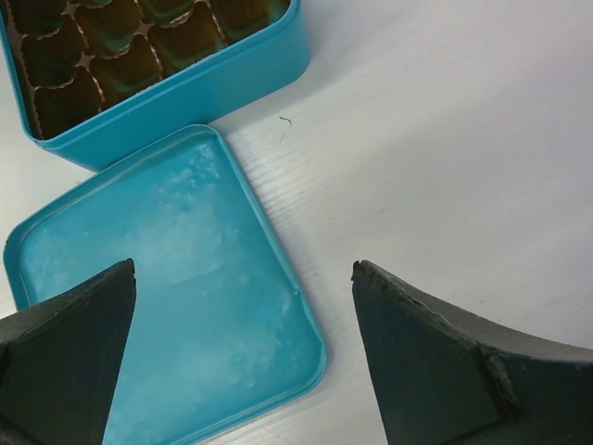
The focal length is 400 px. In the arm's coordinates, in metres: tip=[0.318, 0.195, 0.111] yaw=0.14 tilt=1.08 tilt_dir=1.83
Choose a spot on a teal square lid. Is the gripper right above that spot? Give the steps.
Teal square lid: pixel (224, 356)
Spot straight below the gripper: (280, 280)
Gap right in the picture: about -0.035 m
Gap up in the picture: about -0.047 m
Picture right, in the arm's axes = (cos(yaw), sin(yaw)) = (cos(0.14), sin(0.14)) = (0.990, 0.140)
Picture up, in the arm's axes = (-sin(yaw), cos(yaw)) = (-0.140, 0.990)
Move = gap right * picture right + gap up * picture up = -0.035 * (0.990, 0.140) + (-0.047) * (-0.140, 0.990) = (-0.028, -0.051) m
Goal = tip + move = (0.318, 0.195) + (-0.028, -0.051) = (0.290, 0.144) m
Length of the move = sqrt((-0.028)^2 + (-0.051)^2) = 0.058 m
Lined up (within 0.02 m)? 0.058 >= 0.02, so no
